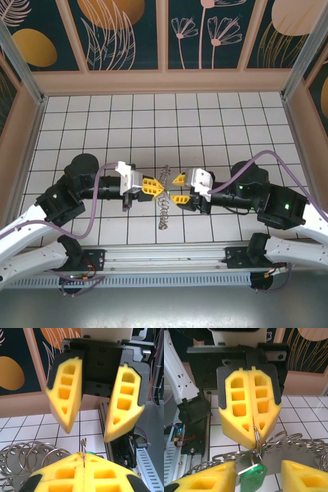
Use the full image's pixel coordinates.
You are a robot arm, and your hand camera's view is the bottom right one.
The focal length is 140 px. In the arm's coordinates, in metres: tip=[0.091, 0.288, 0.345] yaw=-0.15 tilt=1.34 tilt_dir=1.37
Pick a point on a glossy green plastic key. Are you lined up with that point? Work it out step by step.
Glossy green plastic key: pixel (252, 477)
Spot straight below the gripper: (252, 483)
Offset right in the picture ≈ 0.000 m
Offset up in the picture ≈ 0.004 m
Picture right, in the arm's axes = (cos(yaw), sin(yaw)) = (cos(-0.15), sin(-0.15)) = (0.989, -0.149)
Picture up, in the arm's axes = (-sin(yaw), cos(yaw)) = (0.149, 0.989)
Move = offset right · picture right + offset up · picture up = 0.000 · (0.989, -0.149) + 0.004 · (0.149, 0.989) = (0.001, 0.004) m
New position = tip + move = (0.091, 0.288) + (0.001, 0.004) = (0.092, 0.292) m
Length of the move = √(0.001² + 0.004²) = 0.004 m
Lined up (within 0.02 m)? 0.004 < 0.02, so yes
